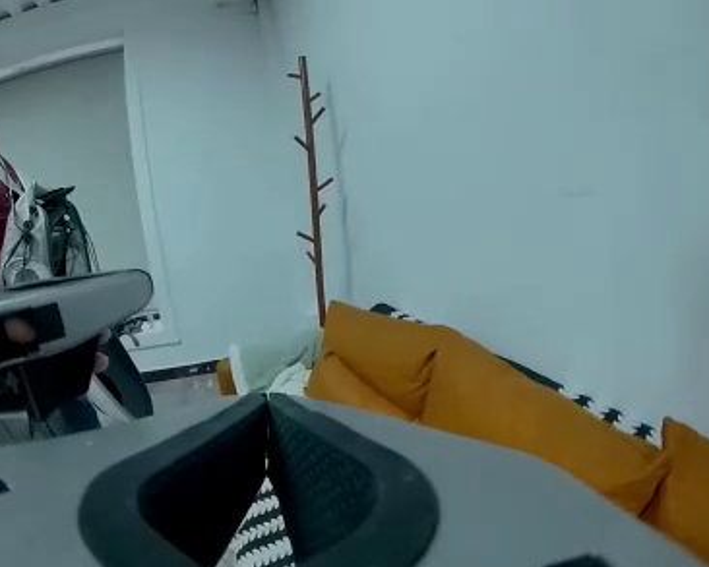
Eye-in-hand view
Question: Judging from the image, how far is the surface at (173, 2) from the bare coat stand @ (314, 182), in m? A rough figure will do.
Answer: 1.87

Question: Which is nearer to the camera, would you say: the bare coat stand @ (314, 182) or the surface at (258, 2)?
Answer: bare coat stand @ (314, 182)

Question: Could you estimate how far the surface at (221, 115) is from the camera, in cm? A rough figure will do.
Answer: 158

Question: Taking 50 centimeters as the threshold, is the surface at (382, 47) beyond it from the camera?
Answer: Yes.

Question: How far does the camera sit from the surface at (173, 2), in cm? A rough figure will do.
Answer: 123

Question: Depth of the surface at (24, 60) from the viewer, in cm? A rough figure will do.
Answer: 82

